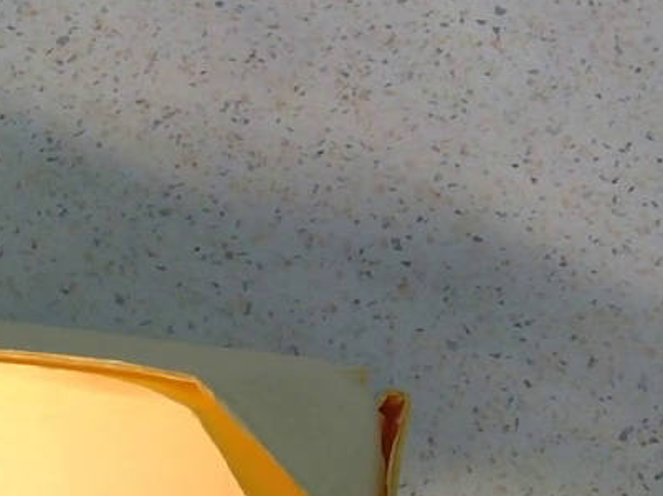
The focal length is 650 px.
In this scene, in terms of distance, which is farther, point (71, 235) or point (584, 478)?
point (71, 235)

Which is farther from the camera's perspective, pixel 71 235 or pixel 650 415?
pixel 71 235

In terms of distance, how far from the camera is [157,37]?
0.260 m

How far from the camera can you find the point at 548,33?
0.843 feet

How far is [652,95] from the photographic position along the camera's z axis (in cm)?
24.7

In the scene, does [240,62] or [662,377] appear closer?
[662,377]

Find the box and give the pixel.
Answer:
(286,432)

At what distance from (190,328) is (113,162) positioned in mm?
70

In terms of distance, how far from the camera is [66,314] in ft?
0.731

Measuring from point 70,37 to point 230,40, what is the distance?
0.208 feet

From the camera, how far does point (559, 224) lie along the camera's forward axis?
0.230 meters

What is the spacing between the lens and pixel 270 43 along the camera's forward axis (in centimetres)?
25.8

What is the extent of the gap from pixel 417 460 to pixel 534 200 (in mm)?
101

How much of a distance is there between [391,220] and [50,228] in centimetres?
12.2

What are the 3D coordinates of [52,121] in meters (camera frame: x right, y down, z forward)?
(-0.105, -0.047, 0.249)

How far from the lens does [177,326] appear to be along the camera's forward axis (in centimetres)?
22.1

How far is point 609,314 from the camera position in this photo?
0.718 feet

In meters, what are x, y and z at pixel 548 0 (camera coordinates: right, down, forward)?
(0.085, -0.097, 0.262)
